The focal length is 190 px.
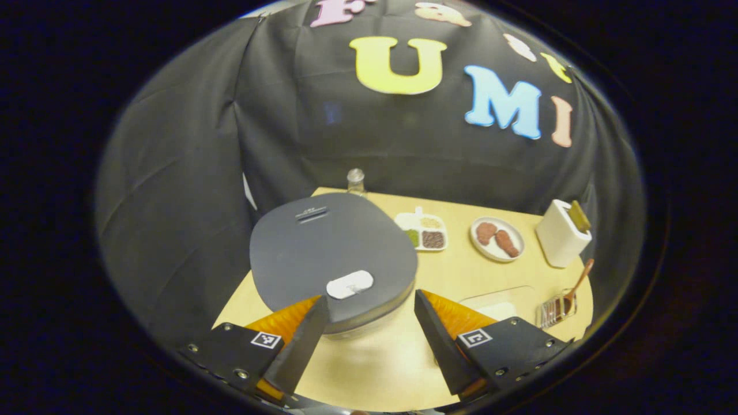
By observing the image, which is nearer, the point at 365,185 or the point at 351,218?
the point at 351,218

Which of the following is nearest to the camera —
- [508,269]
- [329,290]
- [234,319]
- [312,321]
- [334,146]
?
[312,321]

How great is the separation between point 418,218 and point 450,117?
18.52 inches

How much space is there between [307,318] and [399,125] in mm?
723

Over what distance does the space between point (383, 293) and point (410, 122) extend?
66.8 centimetres

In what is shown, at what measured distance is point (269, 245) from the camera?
25.6cm

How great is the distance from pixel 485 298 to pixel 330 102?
3.005 feet

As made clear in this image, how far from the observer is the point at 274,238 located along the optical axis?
272 millimetres

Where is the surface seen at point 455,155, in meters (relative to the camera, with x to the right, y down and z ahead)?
(0.351, -0.270, 0.667)

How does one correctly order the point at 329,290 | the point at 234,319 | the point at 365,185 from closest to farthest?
1. the point at 329,290
2. the point at 234,319
3. the point at 365,185

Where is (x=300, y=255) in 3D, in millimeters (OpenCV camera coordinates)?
(-100, 69, 244)

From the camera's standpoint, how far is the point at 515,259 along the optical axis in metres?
0.437

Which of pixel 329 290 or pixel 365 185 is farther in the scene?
pixel 365 185

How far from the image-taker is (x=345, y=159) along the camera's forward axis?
2.471 ft

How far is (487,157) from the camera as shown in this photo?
2.107 feet

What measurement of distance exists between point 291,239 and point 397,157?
1.930ft

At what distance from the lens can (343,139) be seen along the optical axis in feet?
2.287

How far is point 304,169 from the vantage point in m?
0.808

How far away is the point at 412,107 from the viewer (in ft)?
1.895

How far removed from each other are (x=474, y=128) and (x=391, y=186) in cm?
46.3

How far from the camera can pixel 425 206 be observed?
0.753m

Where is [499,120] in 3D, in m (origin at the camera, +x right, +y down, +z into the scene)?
(0.530, -0.432, 0.528)

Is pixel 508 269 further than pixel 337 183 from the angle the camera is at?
No
